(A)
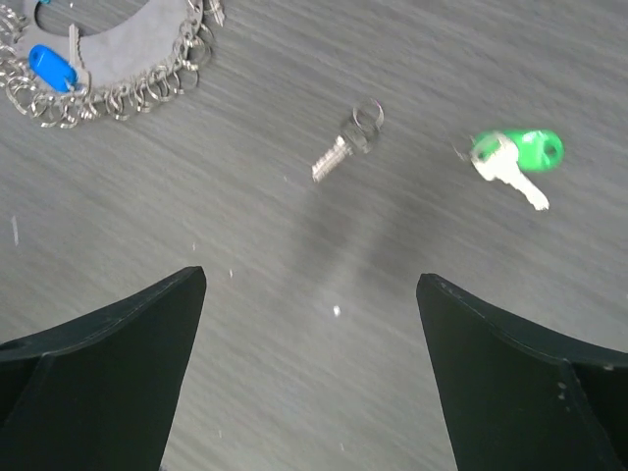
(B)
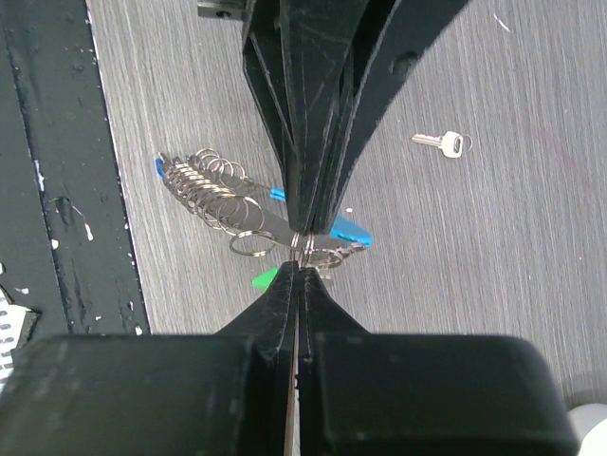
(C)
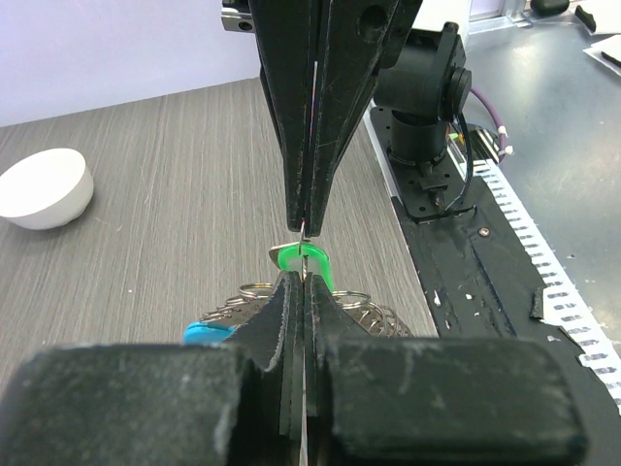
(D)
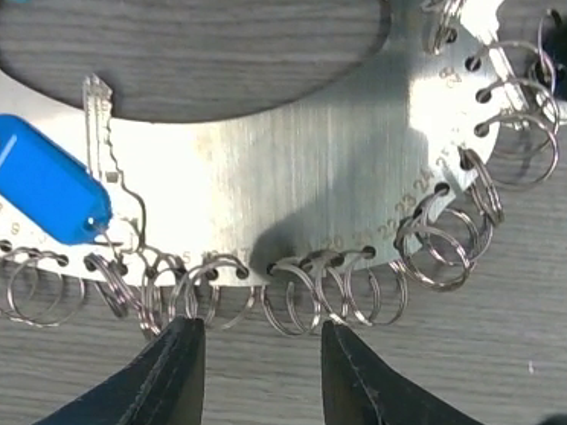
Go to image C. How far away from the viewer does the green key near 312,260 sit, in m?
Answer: 0.160 metres
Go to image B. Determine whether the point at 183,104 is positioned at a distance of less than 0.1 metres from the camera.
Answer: no
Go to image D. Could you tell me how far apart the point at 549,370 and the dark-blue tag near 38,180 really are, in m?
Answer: 0.165 metres
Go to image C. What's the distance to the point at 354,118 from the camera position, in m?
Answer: 0.130 metres
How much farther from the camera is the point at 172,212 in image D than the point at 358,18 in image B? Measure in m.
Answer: 0.088 metres
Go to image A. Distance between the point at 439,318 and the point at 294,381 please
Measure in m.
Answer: 0.173 metres
